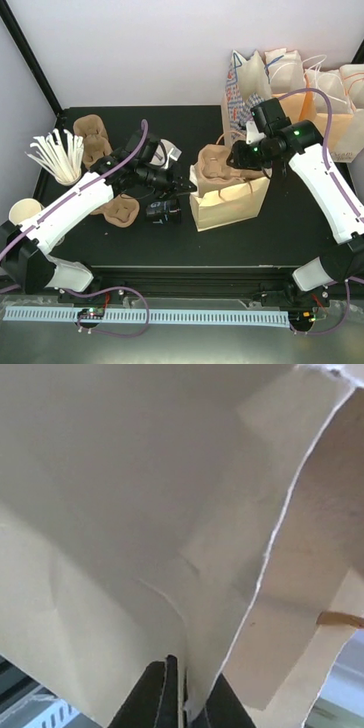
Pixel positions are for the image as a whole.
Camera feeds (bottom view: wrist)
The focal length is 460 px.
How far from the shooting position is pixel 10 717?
1.331 feet

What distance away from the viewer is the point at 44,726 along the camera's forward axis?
0.45 m

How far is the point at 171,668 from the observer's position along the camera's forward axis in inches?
3.39

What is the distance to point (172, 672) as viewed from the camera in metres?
0.09
